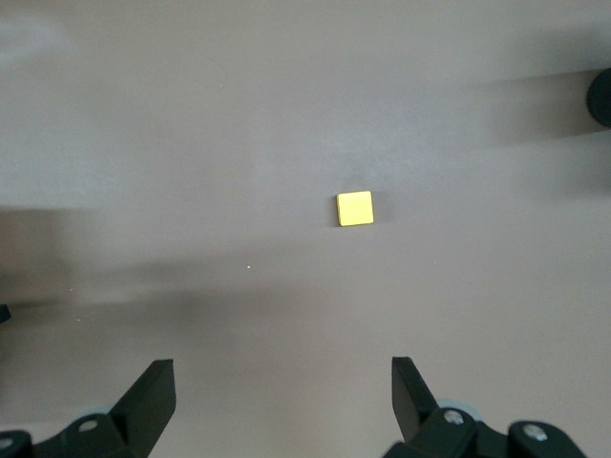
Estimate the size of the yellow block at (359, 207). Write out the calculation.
True size ~ 5.3 cm
Edges: (338, 210), (372, 206)
Size in the image = sqrt((372 - 338)**2 + (210 - 206)**2) = 34 px
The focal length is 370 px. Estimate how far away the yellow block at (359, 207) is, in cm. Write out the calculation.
Distance from the camera = focal length * true size / size in the image = 370 * 5.3 / 34 = 57.7 cm
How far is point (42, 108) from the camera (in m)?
0.606
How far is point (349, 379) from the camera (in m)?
0.636
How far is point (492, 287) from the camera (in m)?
0.614
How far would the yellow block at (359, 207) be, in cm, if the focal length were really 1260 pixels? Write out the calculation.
Distance from the camera = focal length * true size / size in the image = 1260 * 5.3 / 34 = 196.4 cm
